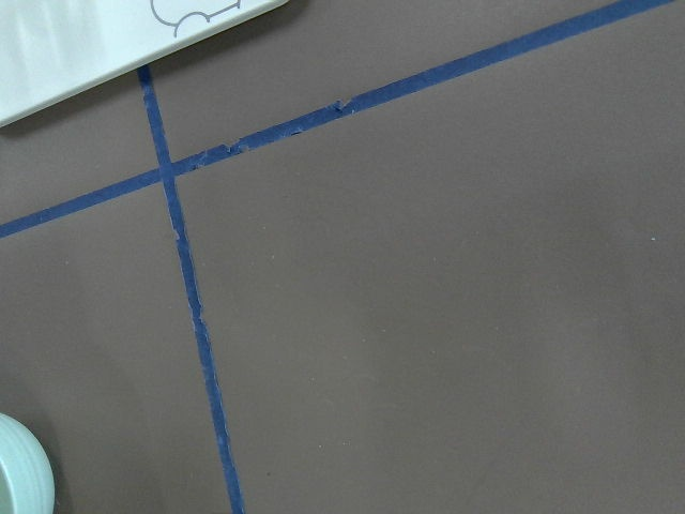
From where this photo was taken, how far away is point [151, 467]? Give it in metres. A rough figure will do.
0.35
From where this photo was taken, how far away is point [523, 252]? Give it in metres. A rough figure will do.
0.28
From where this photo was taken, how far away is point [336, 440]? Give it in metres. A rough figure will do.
0.31
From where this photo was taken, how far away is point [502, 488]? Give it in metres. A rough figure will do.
0.28
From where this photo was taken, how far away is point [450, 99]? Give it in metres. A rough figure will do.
0.29
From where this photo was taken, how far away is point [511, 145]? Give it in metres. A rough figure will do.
0.28
